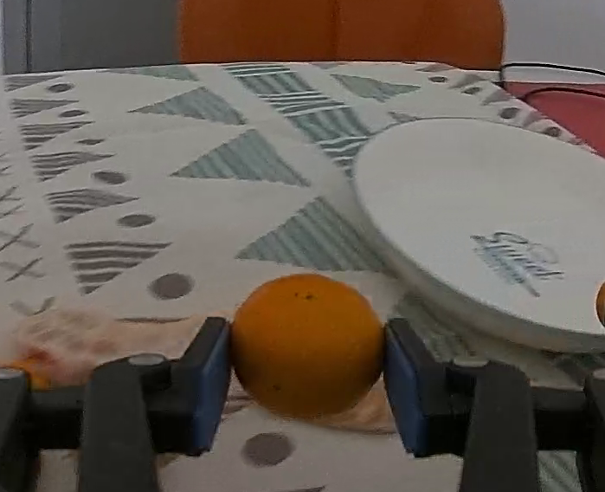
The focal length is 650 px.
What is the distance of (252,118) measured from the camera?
1.420ft

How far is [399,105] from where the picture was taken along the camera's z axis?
495 mm

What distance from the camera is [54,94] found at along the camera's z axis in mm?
430

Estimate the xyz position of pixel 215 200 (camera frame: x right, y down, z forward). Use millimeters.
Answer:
(-47, -24, 343)

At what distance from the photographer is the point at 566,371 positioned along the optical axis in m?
0.276

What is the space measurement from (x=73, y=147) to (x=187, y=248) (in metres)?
0.119

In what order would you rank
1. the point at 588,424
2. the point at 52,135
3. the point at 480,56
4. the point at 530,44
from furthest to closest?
the point at 530,44
the point at 480,56
the point at 52,135
the point at 588,424

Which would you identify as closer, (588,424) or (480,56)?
(588,424)

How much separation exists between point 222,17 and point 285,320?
0.611 metres

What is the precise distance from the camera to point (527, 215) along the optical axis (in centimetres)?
37.5

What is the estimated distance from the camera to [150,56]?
5.504 feet

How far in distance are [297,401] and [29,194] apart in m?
0.238

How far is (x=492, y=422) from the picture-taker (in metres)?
0.084

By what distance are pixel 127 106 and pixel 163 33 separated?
1.344m

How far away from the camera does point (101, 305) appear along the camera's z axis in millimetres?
269

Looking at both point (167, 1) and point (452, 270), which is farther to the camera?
point (167, 1)

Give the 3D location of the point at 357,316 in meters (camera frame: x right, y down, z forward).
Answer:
(0.012, 0.016, 0.141)

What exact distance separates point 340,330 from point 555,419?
54mm

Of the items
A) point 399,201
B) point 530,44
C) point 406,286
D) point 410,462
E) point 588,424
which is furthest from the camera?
point 530,44

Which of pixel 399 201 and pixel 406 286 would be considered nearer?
pixel 406 286

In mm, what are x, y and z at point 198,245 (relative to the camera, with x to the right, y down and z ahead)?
(-50, 0, 309)

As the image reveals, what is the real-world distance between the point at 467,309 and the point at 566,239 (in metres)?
0.134

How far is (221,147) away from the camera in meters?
0.396
